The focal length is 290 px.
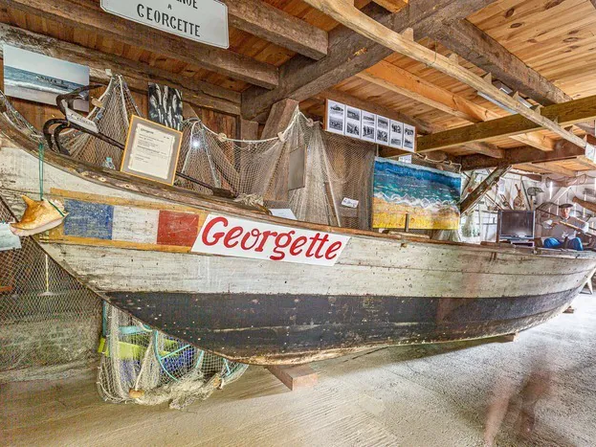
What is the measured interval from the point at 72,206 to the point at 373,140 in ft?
11.4

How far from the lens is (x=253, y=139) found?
11.7 ft

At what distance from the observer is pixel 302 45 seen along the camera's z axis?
7.57 feet

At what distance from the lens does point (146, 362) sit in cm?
218

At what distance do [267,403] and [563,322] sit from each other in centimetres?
493

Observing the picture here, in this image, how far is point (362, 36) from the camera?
7.23 ft

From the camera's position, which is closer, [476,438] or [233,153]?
[476,438]

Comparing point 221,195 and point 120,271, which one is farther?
point 221,195

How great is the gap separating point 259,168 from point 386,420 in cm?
255

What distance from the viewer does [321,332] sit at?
6.89 feet

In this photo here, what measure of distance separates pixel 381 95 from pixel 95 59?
3.11 m

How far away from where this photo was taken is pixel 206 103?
325 centimetres

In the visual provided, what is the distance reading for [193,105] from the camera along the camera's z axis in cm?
325

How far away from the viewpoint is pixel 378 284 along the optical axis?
87.1 inches

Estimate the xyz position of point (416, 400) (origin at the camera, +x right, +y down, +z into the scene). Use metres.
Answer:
(0.90, 1.34, 2.27)

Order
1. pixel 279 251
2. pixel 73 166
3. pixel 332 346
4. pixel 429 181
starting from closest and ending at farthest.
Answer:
1. pixel 73 166
2. pixel 279 251
3. pixel 332 346
4. pixel 429 181

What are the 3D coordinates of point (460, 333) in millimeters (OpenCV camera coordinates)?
(1554, 1053, 2881)

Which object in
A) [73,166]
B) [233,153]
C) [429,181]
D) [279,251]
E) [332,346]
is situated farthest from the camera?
[429,181]

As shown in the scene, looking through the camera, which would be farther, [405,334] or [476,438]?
[405,334]

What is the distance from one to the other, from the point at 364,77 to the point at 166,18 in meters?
1.91

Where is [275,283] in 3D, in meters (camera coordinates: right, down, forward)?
(-0.15, 0.38, 1.87)

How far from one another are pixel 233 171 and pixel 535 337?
14.1ft

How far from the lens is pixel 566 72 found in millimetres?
3161
